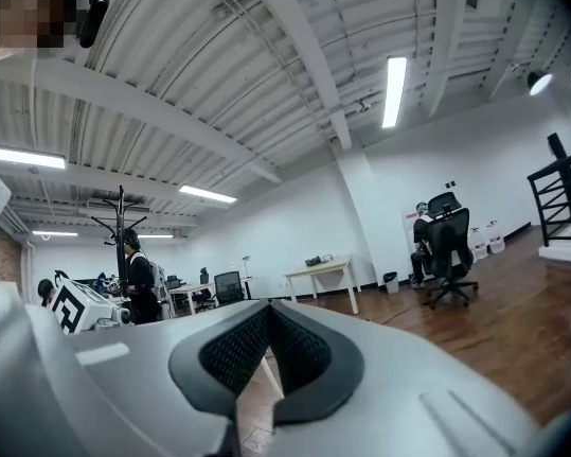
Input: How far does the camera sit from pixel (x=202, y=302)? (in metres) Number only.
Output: 3.74
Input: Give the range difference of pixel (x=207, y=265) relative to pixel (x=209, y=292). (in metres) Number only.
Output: 0.82
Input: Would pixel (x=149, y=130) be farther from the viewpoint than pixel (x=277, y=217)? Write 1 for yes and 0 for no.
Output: 0
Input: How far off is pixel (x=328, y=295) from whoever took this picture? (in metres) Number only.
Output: 3.14
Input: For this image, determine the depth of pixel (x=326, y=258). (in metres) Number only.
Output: 2.87
